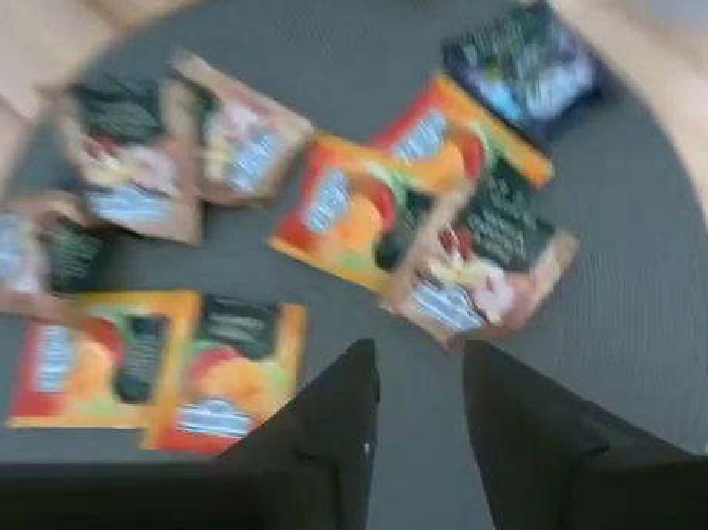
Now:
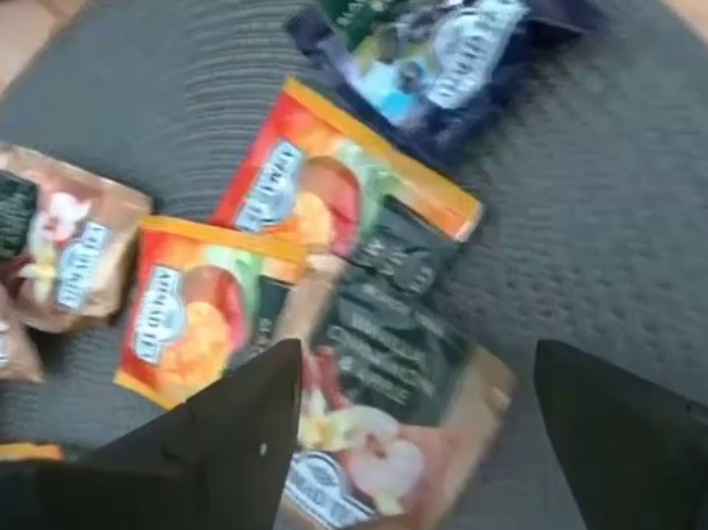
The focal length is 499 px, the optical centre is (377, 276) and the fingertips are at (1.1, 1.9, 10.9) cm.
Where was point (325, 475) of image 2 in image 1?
[457, 299]
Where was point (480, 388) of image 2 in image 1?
[555, 252]
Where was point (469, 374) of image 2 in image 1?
[549, 244]
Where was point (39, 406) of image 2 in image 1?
[181, 263]
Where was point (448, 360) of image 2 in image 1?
[538, 236]
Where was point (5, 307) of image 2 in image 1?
[187, 175]
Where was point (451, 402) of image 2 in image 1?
[536, 260]
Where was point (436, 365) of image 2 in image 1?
[531, 238]
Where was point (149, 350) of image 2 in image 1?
[317, 221]
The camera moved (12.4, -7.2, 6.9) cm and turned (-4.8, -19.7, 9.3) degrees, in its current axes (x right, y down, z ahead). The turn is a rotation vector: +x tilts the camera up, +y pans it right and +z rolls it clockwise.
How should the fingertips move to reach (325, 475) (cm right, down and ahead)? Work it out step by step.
In image 1: (457, 299)
Lens distortion: small
Corrected for the turn = (457, 299) rotated by (4.8, 19.7, -9.3) degrees = (650, 227)
Shift in x = 650 - 325 = 325 px
Pixels from centre = 650 - 377 = 273 px
Depth = (focal length × move right - pixels from centre × move ahead) / shift = (499 × 12.4 - 273 × 6.9) / 325 = (6187.6 - 1883.7) / 325 = 4303.9 / 325 = 13.2 cm
Right of the camera = (x - centre x) × depth / focal length = (325 - 377) × 13.2 / 499 = -1.4 cm
Down from the camera = (y - centre y) × depth / focal length = (475 - 276) × 13.2 / 499 = 5.3 cm
From the fingertips = (right, down, depth) - fingertips = (-1.4, 5.3, 13.2) - (1.1, 1.9, 10.9) = (-2.5, 3.4, 2.3) cm
If I closed now, would that point be between the fingertips? no
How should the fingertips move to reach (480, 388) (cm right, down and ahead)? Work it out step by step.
In image 1: (555, 252)
Lens distortion: small
Corrected for the turn = (555, 252) rotated by (4.8, 19.7, -9.3) degrees = (777, 148)
Shift in x = 777 - 480 = 297 px
Pixels from centre = 777 - 377 = 400 px
Depth = (focal length × move right - pixels from centre × move ahead) / shift = (499 × 12.4 - 400 × 6.9) / 297 = (6187.6 - 2760) / 297 = 3427.6 / 297 = 11.5 cm
Right of the camera = (x - centre x) × depth / focal length = (480 - 377) × 11.5 / 499 = 2.4 cm
Down from the camera = (y - centre y) × depth / focal length = (388 - 276) × 11.5 / 499 = 2.6 cm
From the fingertips = (right, down, depth) - fingertips = (2.4, 2.6, 11.5) - (1.1, 1.9, 10.9) = (1.3, 0.7, 0.6) cm
If I closed now, would that point be between the fingertips? yes
